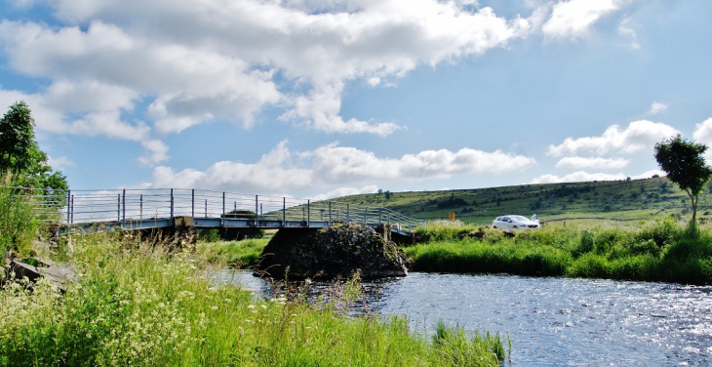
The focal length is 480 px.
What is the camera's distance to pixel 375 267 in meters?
29.9

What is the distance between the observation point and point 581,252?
29.5 metres

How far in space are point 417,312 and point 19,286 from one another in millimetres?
12507

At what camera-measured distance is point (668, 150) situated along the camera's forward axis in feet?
100

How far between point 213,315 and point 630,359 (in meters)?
9.33

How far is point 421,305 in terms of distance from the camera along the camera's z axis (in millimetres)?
17828

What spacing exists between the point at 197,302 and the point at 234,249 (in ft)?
129

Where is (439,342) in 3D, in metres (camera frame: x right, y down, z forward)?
(1.86, 3.53, 10.68)

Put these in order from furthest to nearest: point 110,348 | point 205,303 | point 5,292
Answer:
1. point 205,303
2. point 5,292
3. point 110,348

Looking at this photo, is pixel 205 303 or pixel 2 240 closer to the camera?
pixel 205 303

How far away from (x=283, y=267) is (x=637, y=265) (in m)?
20.4

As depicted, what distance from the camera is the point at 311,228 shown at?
104 ft

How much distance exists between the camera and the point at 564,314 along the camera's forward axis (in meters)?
16.0

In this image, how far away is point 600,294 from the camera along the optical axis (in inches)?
790

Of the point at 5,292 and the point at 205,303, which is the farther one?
the point at 205,303

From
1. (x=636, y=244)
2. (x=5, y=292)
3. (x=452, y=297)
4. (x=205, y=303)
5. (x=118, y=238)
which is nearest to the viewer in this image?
(x=5, y=292)

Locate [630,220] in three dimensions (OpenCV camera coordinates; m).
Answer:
(41.27, 5.50, 72.06)

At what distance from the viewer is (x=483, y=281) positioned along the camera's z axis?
84.0 feet

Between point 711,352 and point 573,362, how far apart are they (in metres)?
3.70

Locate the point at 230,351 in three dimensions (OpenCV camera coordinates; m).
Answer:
(-1.62, 2.17, 6.19)

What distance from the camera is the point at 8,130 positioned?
94.7 feet

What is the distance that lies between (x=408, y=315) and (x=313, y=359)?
373 inches

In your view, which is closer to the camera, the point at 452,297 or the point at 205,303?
the point at 205,303
